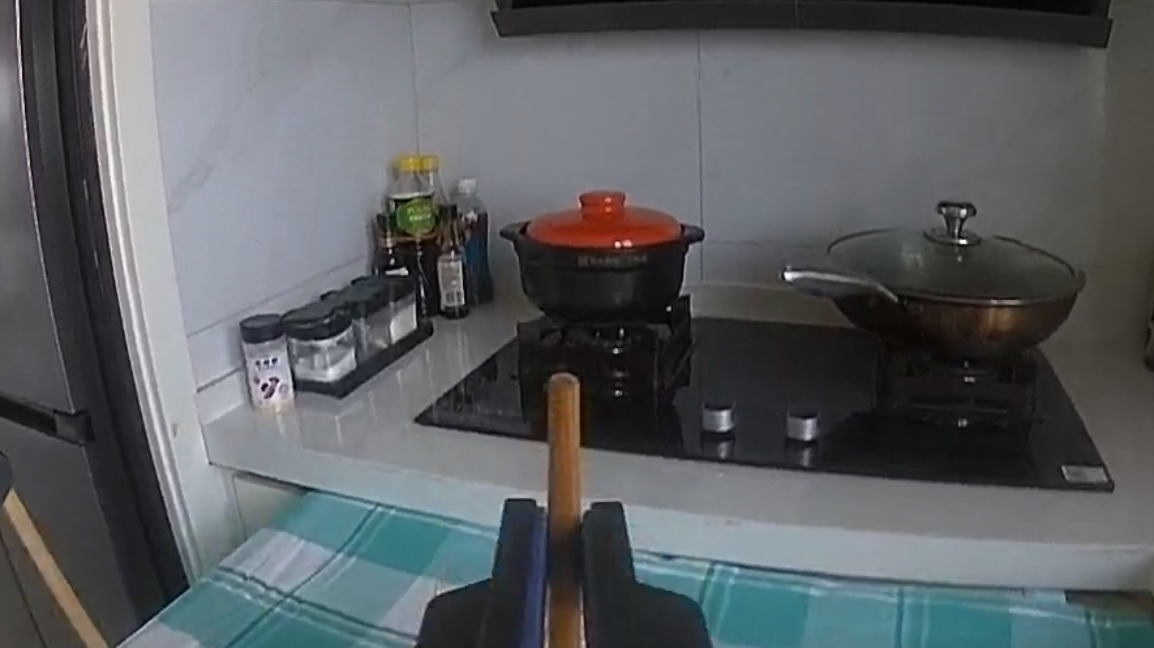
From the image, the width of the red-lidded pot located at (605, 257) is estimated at 0.200 meters.
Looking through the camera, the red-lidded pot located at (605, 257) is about 0.907 meters away.
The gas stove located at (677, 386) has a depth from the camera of 0.940 meters.
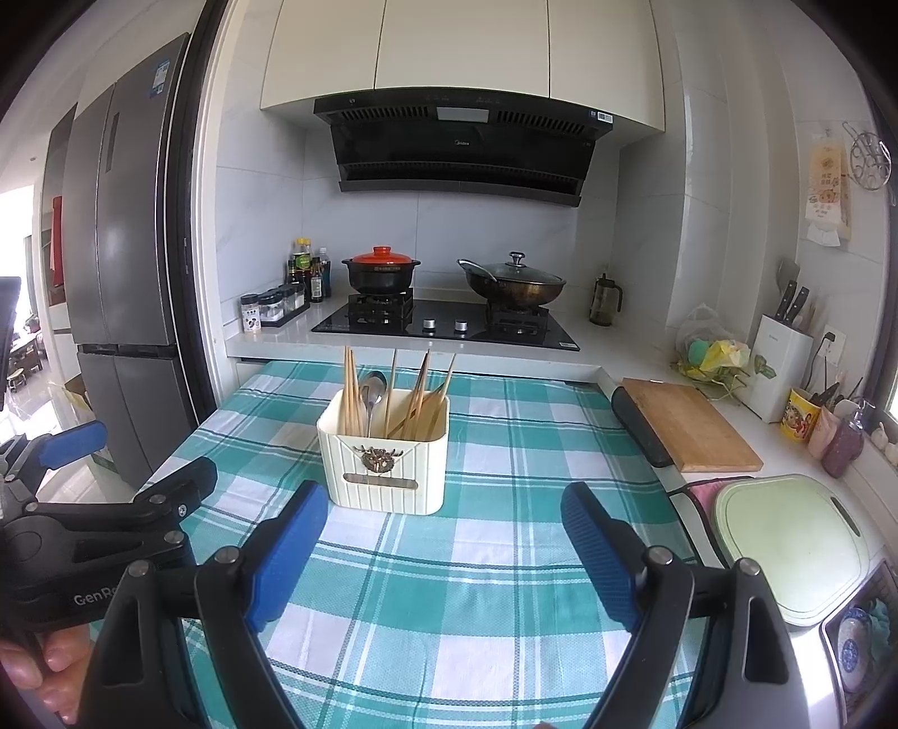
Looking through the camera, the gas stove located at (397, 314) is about 1.031 meters away.
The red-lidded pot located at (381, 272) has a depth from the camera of 0.977 meters.
